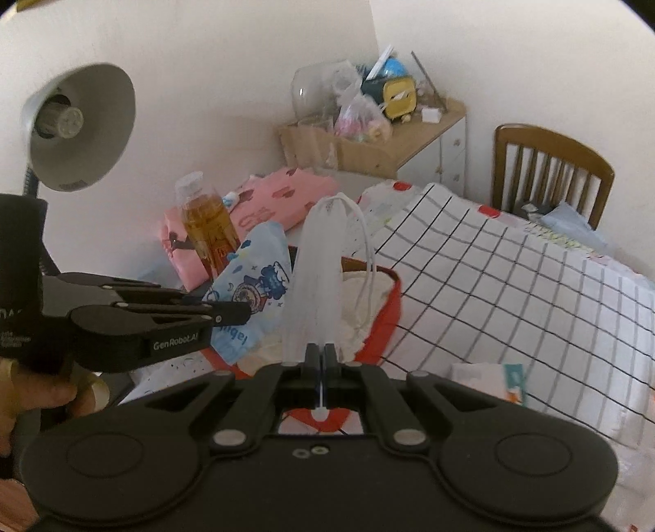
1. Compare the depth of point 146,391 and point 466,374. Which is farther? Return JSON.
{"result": "point 146,391"}
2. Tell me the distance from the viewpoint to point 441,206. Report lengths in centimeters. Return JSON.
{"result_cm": 48.4}
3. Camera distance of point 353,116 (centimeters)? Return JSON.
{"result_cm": 66.1}
